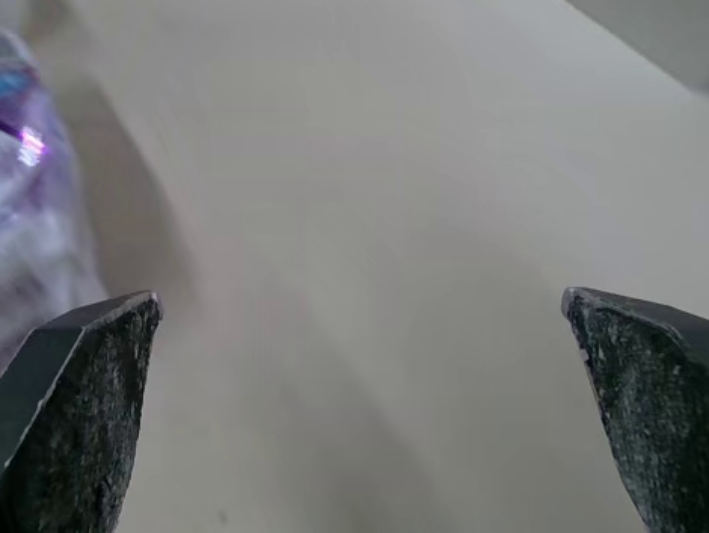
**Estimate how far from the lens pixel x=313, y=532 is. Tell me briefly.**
Somewhere near 137 millimetres.

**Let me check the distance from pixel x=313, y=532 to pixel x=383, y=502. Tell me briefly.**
It comes to 19 millimetres.

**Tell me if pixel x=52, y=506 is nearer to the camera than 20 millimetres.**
No

